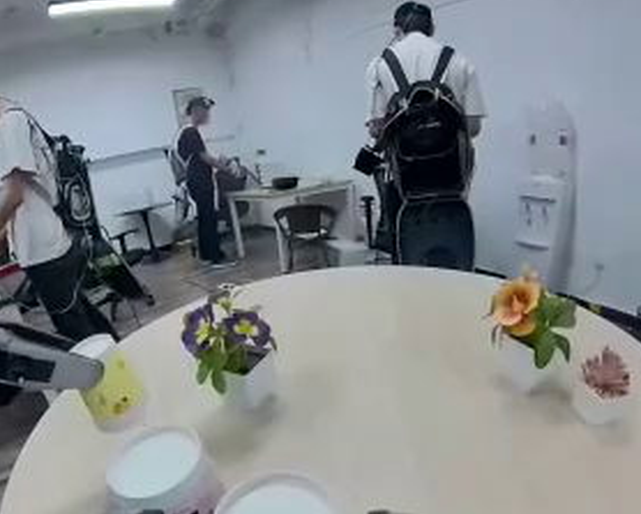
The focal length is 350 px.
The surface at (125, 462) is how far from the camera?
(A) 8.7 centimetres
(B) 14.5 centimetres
B
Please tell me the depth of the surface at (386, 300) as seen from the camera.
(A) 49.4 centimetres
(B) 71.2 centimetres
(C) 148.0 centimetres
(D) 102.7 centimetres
B
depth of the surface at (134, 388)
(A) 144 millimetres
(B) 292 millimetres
B
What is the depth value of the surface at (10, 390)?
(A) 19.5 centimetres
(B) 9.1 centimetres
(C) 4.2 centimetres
A
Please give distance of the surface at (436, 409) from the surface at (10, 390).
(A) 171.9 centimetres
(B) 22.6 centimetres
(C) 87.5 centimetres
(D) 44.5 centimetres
D
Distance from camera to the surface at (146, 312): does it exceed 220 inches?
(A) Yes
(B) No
B
